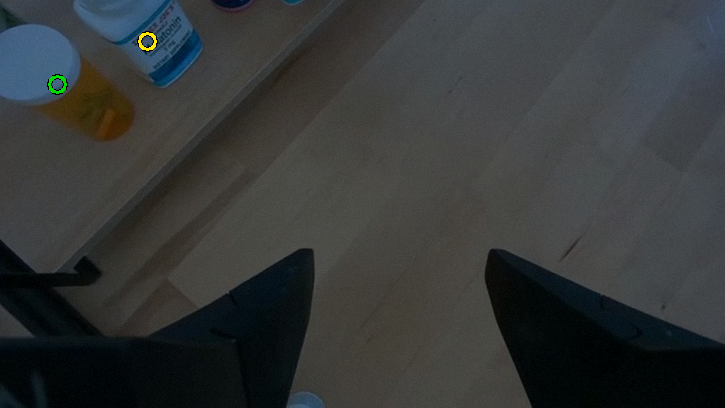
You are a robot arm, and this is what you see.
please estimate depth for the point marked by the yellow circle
Roughly 21.9 centimeters from the viewpoint.
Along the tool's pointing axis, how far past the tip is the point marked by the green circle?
The point marked by the green circle is 10.3 centimeters ahead.
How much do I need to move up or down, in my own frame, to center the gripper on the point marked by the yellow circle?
Approximately 7.5 centimeters up.
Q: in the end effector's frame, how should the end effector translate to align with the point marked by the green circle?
Roughly 17.2 centimeters left and 5.1 centimeters up.
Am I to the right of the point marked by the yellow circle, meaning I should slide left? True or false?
True
